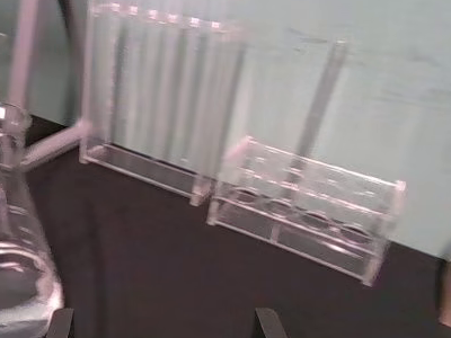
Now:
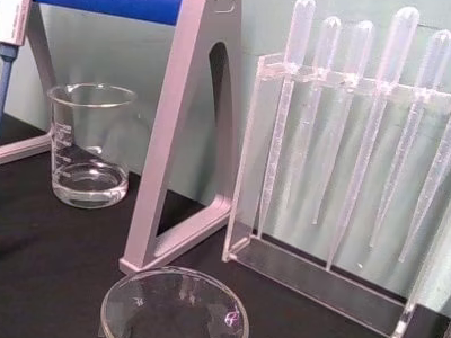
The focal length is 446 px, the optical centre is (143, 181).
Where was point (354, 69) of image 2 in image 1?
[153, 6]
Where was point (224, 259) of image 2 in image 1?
[83, 161]
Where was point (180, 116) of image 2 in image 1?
[33, 44]
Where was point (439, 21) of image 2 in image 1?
out of view
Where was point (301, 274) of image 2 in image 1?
[138, 167]
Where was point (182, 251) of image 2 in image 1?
[48, 157]
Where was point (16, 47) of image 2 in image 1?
out of view
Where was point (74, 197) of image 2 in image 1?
out of view
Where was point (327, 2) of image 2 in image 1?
out of view
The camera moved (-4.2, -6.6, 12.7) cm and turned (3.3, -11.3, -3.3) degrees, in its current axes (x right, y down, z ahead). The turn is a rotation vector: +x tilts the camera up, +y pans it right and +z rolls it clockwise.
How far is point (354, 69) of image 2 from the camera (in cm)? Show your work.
In image 1: (153, 6)
Lens distortion: small
Without the rotation = (153, 6) rotated by (-3.3, 11.3, 3.3) degrees = (251, 34)
Disparity in x = 251 − 354 = -103 px
Pixels from centre = 251 − 143 = 108 px
Depth = (focal length × move right − pixels from centre × move ahead) ÷ disparity = (446 × (-4.2) − 108 × 12.7) ÷ (-103) = (-1873.2 − 1371.6) ÷ (-103) = -3244.8 ÷ (-103) = 31.5 cm
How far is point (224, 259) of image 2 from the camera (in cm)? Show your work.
In image 1: (83, 161)
Lens distortion: small
Without the rotation = (83, 161) rotated by (-3.3, 11.3, 3.3) degrees = (172, 186)
Disparity in y = 186 − 259 = -73 px
Pixels from centre = 186 − 181 = 5 px
Depth = (focal length × move down − pixels from centre × move ahead) ÷ disparity = (446 × (-6.6) − 5 × 12.7) ÷ (-73) = (-2943.6 − 63.5) ÷ (-73) = -3007.1 ÷ (-73) = 41.2 cm
